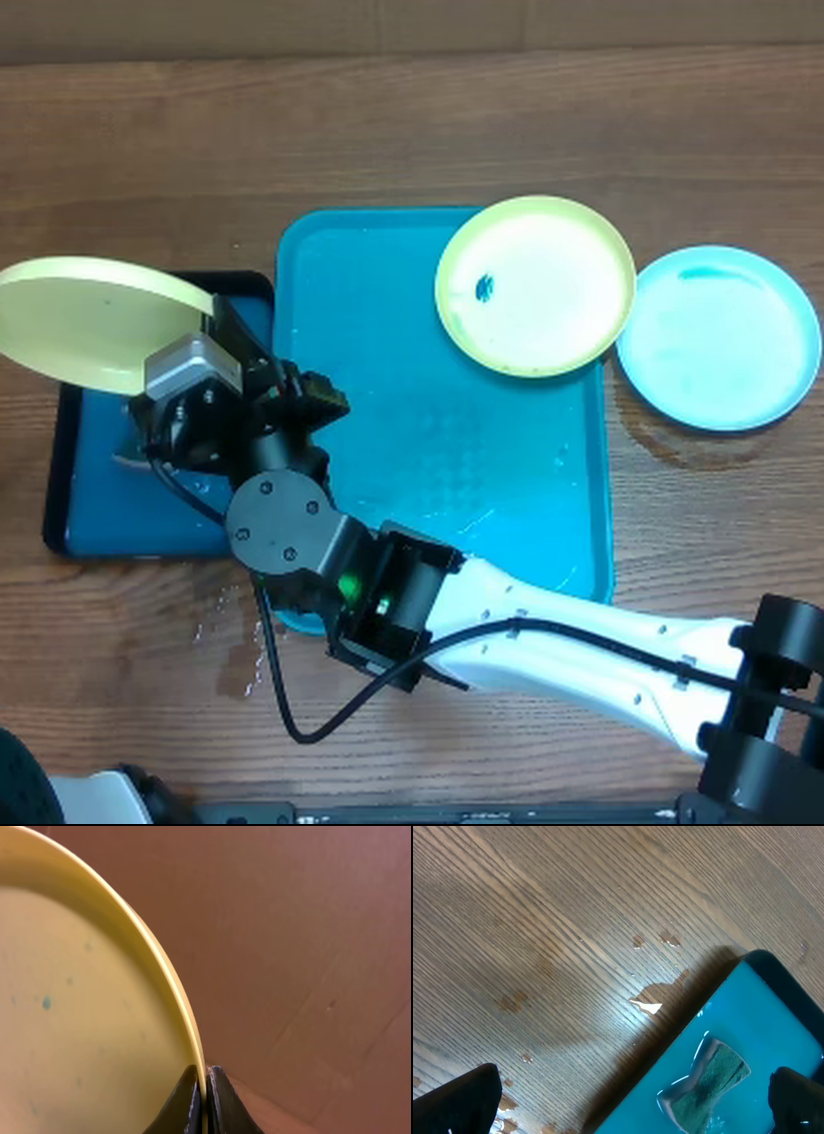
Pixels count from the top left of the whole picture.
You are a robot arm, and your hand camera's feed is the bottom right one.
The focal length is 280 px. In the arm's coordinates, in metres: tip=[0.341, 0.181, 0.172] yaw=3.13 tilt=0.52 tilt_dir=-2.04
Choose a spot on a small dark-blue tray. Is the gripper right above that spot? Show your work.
Small dark-blue tray: at (763, 1031)
Going straight down, the gripper lands at: (589, 1015)
Offset right in the picture ≈ 0.190 m
Offset up in the picture ≈ -0.022 m
Picture right, in the arm's axes = (cos(yaw), sin(yaw)) = (cos(3.13), sin(3.13)) = (-1.000, 0.012)
Picture up, in the arm's axes = (-sin(yaw), cos(yaw)) = (-0.012, -1.000)
Move = offset right · picture right + offset up · picture up = 0.190 · (-1.000, 0.012) + (-0.022) · (-0.012, -1.000) = (-0.190, 0.024) m
Goal = tip + move = (0.341, 0.181) + (-0.190, 0.024) = (0.151, 0.205) m
Length of the move = √((-0.190)² + 0.024²) = 0.192 m
Lined up (within 0.02 m)? 0.192 ≥ 0.02, so no
